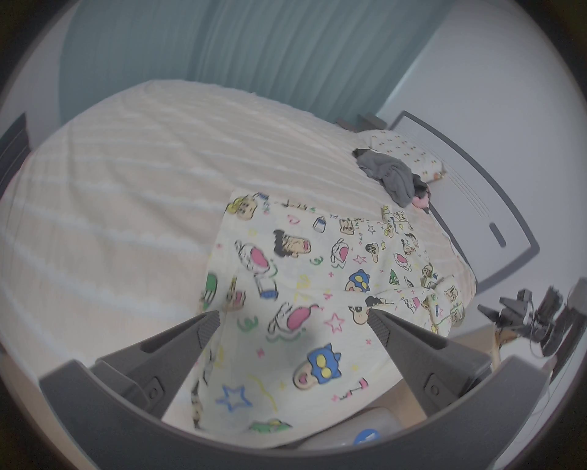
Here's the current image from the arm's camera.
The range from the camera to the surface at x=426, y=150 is 34.2 in.
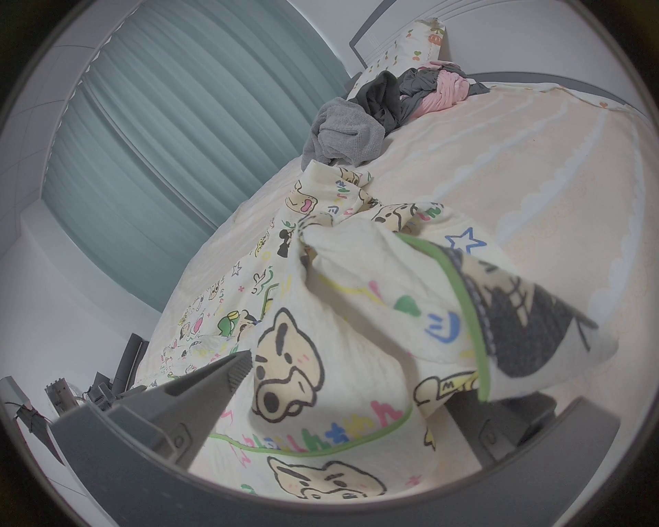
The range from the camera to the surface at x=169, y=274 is 60.0 in.
